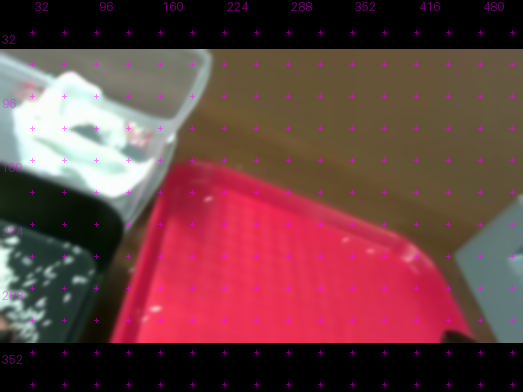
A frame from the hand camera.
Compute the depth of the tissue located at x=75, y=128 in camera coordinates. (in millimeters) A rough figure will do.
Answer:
About 349 mm.
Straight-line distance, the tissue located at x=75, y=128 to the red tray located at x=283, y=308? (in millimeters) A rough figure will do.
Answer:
roughly 227 mm
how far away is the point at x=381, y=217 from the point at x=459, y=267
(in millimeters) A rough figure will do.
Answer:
107 mm
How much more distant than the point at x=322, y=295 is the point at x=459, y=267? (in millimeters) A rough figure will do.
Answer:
by 154 mm
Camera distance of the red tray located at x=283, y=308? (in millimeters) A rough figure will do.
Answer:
Somewhere near 334 mm.
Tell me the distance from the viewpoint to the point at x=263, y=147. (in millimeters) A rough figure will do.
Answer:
540 mm, roughly.
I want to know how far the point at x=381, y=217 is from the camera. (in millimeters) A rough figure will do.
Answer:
Approximately 531 mm.
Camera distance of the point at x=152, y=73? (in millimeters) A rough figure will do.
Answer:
About 410 mm from the camera.
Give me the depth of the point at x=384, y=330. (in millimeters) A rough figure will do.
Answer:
367 mm.
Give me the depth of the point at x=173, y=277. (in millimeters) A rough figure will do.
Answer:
The camera is 309 mm from the point at x=173, y=277.
